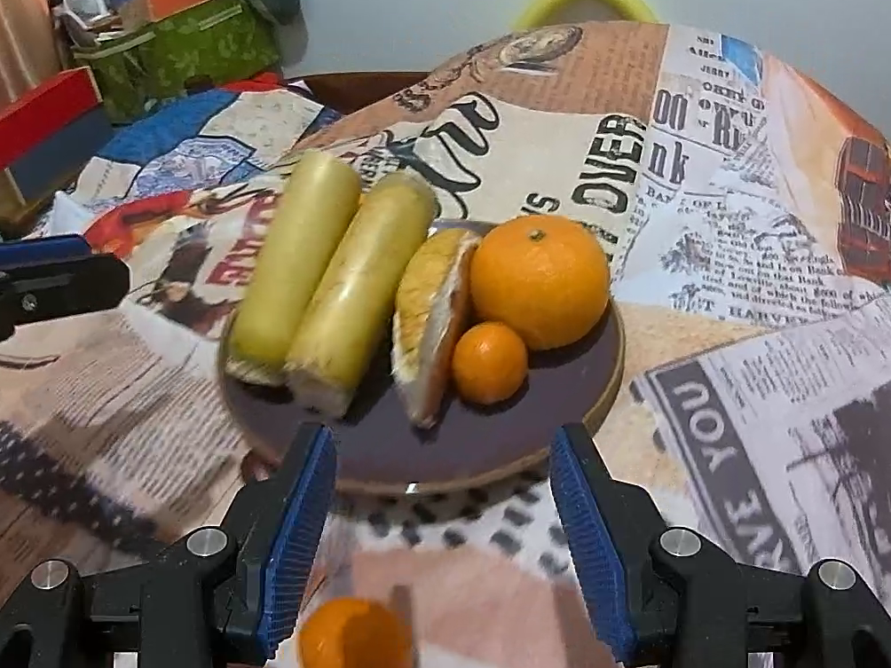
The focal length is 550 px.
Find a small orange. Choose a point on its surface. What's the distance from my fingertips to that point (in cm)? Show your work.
Where the fingertips would meet: at (444, 456), depth ≈ 12.9 cm
Small orange: at (491, 355), depth ≈ 22.5 cm
Forward = object depth − fingertip depth = 22.5 − 12.9 = 9.6 cm
Right of the fingertips ≈ 2.0 cm
Down from the fingertips ≈ -1.6 cm
Total distance = √(forward² + right² + down²) = √(9.6² + 2.0² + (-1.6)²) = 9.9 cm
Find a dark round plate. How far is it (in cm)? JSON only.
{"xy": [471, 447], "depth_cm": 21.3}
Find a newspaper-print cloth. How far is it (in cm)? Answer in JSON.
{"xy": [753, 215], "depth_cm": 34.5}
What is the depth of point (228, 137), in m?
0.910
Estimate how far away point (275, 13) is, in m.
1.462
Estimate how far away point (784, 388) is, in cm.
22.0
